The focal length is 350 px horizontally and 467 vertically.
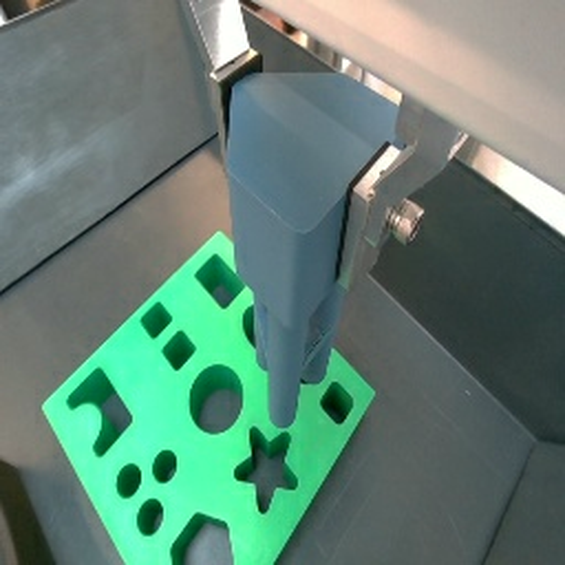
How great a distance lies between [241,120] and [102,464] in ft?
0.92

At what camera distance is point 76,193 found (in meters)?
0.47

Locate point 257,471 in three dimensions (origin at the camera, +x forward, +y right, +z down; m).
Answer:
(0.347, -0.019, 0.143)

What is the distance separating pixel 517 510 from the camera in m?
0.33

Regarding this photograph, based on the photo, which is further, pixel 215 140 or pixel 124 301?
pixel 215 140

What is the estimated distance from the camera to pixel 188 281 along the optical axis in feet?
1.28

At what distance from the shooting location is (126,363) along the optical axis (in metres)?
0.35

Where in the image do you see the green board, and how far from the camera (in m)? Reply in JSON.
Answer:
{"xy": [133, 409], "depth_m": 0.327}

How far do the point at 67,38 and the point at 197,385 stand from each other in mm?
380

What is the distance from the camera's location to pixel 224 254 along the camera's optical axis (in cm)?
40.4

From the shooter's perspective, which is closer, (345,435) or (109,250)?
(345,435)

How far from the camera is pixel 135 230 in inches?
19.10

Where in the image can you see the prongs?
[292, 365]

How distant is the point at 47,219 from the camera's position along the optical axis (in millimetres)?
455

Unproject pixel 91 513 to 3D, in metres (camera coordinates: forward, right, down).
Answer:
(0.333, -0.180, 0.169)

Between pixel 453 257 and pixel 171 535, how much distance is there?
33.2cm

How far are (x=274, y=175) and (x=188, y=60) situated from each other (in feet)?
1.64

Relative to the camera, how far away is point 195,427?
321 millimetres

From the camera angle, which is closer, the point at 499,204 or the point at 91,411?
the point at 499,204
